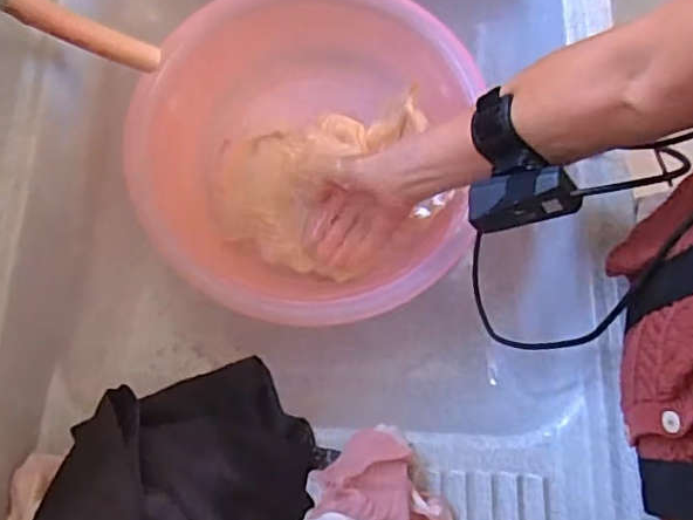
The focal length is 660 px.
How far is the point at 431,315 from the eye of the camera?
27.61 inches

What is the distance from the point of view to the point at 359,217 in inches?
24.64

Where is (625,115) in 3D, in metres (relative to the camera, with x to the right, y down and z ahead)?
(0.163, -0.085, 0.382)

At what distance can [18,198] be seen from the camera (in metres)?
0.533

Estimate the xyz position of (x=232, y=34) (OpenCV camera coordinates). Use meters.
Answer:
(-0.122, -0.239, 0.676)

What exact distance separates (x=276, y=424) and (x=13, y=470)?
21.6 cm

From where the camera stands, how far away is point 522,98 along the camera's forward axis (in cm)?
42.4

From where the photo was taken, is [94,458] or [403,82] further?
[403,82]

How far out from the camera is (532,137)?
430mm

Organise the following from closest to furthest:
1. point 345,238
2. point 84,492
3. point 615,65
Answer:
1. point 615,65
2. point 84,492
3. point 345,238

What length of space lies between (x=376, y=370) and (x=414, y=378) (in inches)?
1.54

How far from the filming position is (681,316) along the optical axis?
1.289 feet

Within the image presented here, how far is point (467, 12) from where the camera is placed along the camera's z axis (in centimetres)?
73.1

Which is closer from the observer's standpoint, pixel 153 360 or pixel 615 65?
pixel 615 65

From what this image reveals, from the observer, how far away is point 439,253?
1.984 feet

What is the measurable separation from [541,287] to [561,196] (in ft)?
0.689

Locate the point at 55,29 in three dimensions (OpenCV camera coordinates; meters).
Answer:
(-0.233, -0.184, 0.507)

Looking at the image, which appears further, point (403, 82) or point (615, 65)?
point (403, 82)

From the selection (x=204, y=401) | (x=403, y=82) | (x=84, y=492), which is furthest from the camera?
(x=403, y=82)

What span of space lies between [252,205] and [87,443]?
257 millimetres

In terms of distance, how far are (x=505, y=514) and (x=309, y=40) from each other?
1.620ft

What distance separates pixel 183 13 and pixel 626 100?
56.2 centimetres

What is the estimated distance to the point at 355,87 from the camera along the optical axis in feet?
2.428
